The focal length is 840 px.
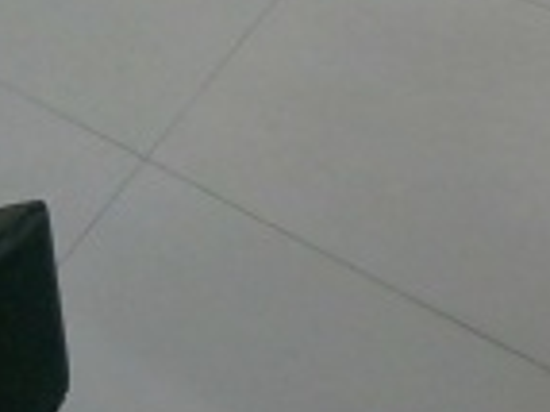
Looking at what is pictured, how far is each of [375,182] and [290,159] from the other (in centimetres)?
2.3

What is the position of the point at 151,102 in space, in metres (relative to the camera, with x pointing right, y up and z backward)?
(-0.031, 0.028, -0.228)

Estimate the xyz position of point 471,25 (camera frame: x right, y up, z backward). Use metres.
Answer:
(0.054, 0.050, -0.224)

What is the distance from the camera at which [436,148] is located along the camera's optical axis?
20.7 centimetres

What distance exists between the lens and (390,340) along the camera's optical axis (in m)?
0.187

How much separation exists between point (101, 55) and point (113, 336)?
8.2 centimetres

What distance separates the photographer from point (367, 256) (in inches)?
7.76

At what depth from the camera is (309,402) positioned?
18.4 centimetres

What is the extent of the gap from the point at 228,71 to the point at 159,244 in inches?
2.06

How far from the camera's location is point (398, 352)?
185 millimetres

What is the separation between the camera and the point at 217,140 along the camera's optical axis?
21.9 cm

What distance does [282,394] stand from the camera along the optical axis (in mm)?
186

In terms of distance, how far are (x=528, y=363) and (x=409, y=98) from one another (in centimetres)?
7.6

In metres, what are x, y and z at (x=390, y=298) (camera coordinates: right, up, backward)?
(0.027, -0.021, -0.191)

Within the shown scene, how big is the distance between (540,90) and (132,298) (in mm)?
114

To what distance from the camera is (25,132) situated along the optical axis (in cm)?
22.9

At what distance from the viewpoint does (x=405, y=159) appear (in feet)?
0.680

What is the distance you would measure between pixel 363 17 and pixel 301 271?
7.7 centimetres
